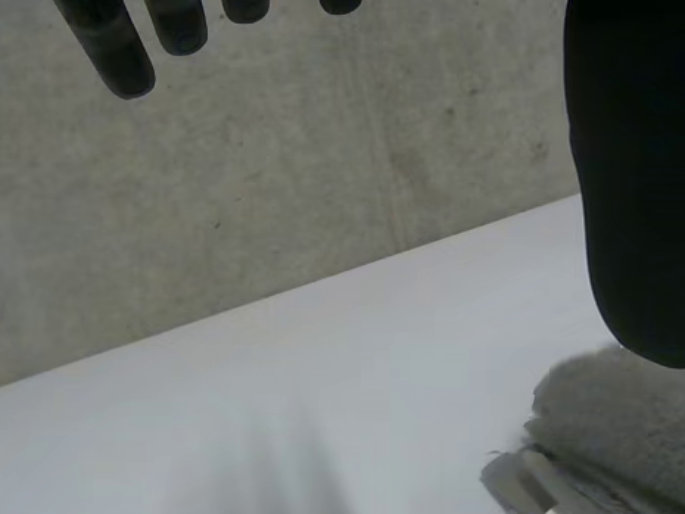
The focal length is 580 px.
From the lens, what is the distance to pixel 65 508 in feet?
1.28

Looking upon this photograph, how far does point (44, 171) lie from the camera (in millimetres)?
611

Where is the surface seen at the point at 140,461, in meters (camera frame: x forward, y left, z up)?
(0.417, 0.142, -0.144)

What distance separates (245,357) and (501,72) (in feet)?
1.52

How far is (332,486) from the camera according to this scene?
1.082ft

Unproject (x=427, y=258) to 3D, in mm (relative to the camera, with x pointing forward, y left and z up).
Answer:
(680, -101, -1)

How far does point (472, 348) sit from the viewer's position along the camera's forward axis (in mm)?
436

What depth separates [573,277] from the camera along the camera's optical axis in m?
0.51

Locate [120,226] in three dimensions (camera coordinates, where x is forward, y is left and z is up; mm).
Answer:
(642, 244, 34)

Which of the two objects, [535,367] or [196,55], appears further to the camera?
[196,55]

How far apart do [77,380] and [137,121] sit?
0.911 ft

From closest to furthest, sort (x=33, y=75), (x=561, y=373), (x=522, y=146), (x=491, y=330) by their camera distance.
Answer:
(x=561, y=373) < (x=491, y=330) < (x=33, y=75) < (x=522, y=146)

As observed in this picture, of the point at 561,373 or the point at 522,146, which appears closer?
the point at 561,373

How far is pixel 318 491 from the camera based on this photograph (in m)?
0.33

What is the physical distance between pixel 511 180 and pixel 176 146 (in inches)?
16.47

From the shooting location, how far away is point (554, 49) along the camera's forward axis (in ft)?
2.36

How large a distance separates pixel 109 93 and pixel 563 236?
511 mm

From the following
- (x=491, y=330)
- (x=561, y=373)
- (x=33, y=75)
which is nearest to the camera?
(x=561, y=373)

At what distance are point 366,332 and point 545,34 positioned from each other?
46.3 cm

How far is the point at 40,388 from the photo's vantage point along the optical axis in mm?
615

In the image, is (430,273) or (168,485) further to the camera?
(430,273)

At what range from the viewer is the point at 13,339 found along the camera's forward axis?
0.64m

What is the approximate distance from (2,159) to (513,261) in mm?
537
